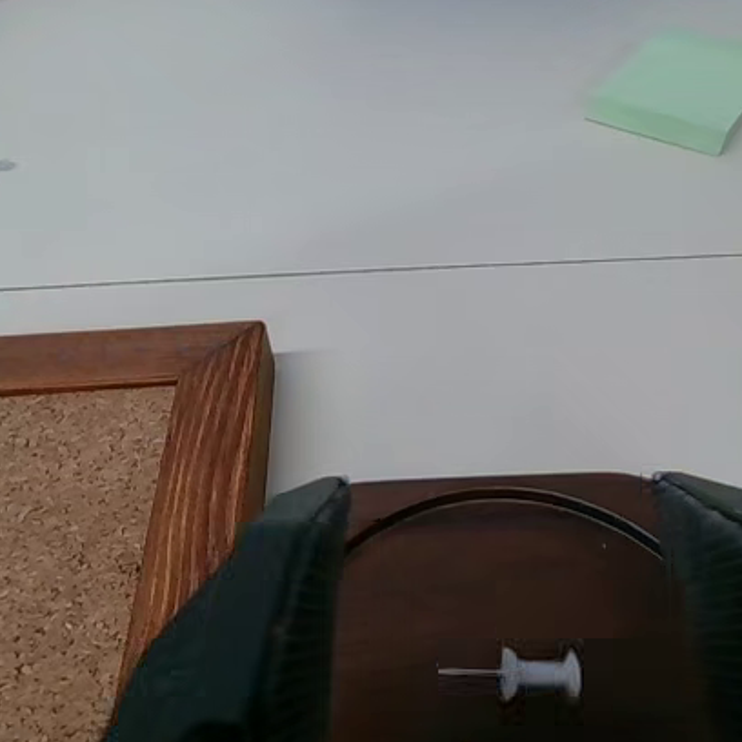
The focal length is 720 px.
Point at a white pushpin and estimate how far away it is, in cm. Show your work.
Pixel: (517, 671)
Opposite edges: (441, 674), (581, 674)
Size in the image = 581 - 441 = 140 px
Actual size: about 2.5 cm
Distance from the camera = focal length * actual size / size in the image = 720 * 2.5 / 140 = 12.9 cm
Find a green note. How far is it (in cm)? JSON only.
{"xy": [682, 93], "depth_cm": 27.4}
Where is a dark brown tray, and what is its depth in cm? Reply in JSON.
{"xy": [464, 579], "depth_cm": 13.8}
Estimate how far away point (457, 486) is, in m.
0.148
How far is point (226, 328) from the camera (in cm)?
17.4
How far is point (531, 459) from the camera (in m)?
0.170
